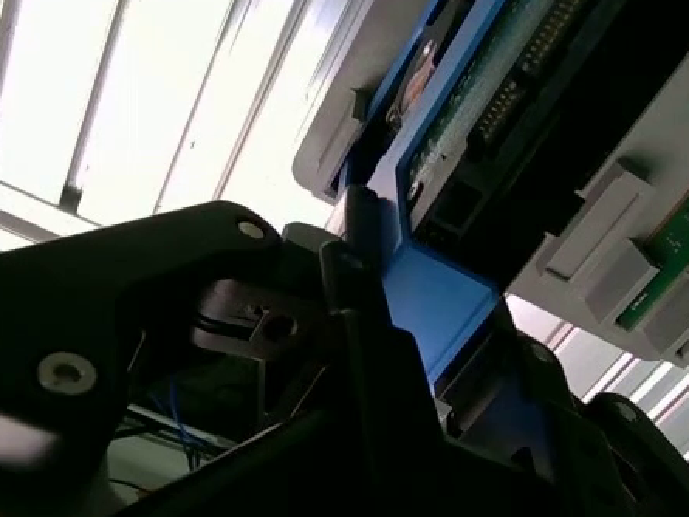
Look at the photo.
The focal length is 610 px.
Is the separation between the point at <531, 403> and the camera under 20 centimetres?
yes
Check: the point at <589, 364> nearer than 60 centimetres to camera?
yes
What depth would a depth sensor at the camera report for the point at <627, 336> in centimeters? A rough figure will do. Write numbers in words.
twenty-nine centimetres
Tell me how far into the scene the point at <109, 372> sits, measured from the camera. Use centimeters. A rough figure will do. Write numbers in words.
seven centimetres
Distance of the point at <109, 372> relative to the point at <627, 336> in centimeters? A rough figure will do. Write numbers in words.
twenty-eight centimetres
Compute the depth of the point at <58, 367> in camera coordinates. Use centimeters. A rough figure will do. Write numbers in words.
seven centimetres
